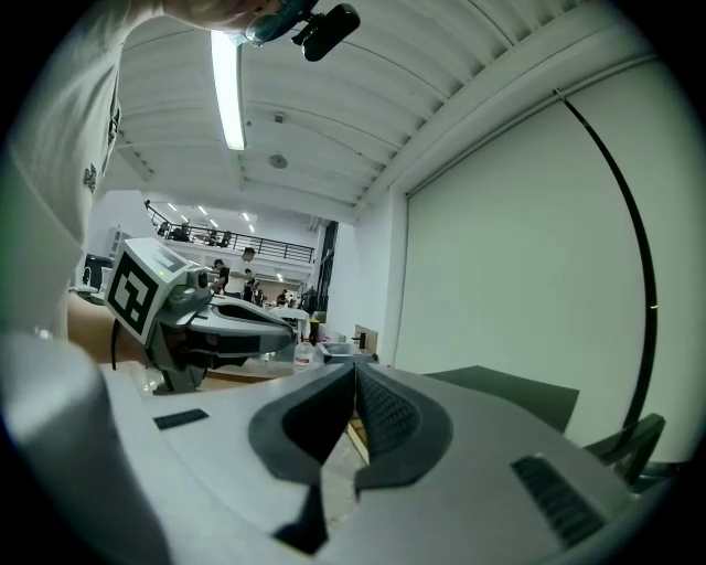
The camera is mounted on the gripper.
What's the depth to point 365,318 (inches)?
79.4 inches
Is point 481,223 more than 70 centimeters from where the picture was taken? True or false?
True
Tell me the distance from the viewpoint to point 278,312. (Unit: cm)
260.6 centimeters
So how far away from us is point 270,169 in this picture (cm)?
199.2 centimeters
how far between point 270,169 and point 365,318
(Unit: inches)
97.5 inches
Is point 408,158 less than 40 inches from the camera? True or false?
False
